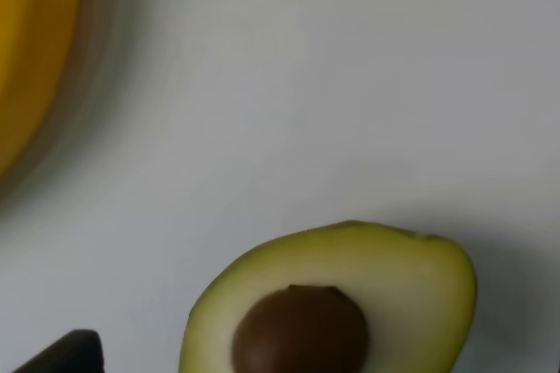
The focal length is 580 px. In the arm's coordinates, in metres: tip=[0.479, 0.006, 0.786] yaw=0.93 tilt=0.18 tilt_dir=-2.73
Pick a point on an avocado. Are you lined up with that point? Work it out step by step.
Avocado: at (333, 328)
Going straight down, the gripper lands at: (343, 277)
Error right in the image ≈ 0.000 m
Error up in the image ≈ -0.008 m
Image right, in the arm's axes = (cos(yaw), sin(yaw)) = (cos(0.93), sin(0.93)) = (0.598, 0.802)
Image up, in the arm's axes = (-sin(yaw), cos(yaw)) = (-0.802, 0.598)
Move = error right × image right + error up × image up = 0.000 × (0.598, 0.802) + (-0.008) × (-0.802, 0.598) = (0.006, -0.005) m
Goal = tip + move = (0.479, 0.006) + (0.006, -0.005) = (0.485, 0.001) m
Distance to move = √(0.006² + (-0.005)²) = 0.008 m
Lined up (within 0.02 m)? 0.008 < 0.02, so yes
